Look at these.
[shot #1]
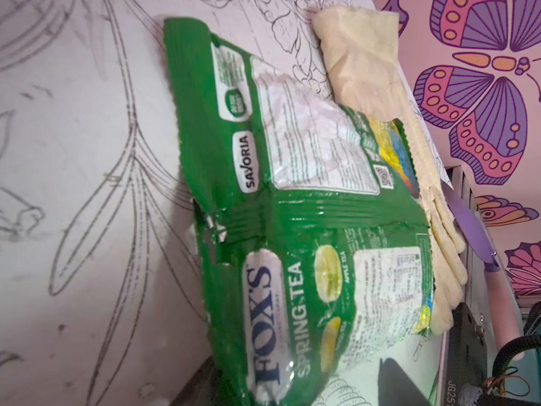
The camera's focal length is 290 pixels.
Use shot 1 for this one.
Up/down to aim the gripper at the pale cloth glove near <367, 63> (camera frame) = Up.
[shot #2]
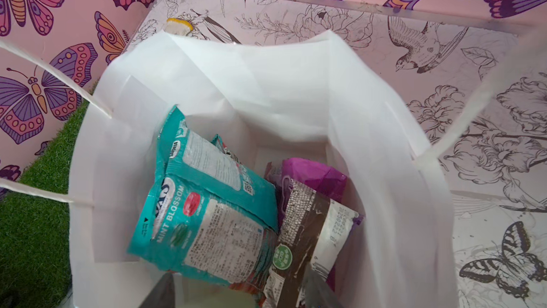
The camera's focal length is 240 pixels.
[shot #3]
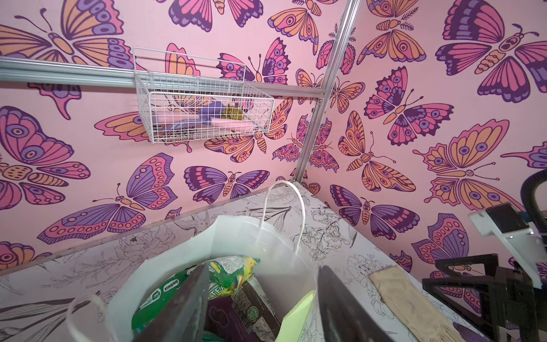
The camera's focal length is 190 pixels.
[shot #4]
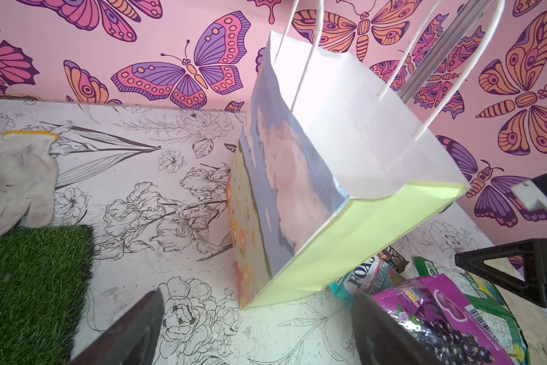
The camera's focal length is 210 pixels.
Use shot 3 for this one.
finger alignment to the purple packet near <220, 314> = 72 millimeters to the left, then 252 millimeters down.
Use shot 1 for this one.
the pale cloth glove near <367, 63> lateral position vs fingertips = 51 millimeters to the right.
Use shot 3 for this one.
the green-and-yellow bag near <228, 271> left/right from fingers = 49 millimeters to the left.
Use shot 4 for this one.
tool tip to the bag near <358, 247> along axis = 74 millimeters.
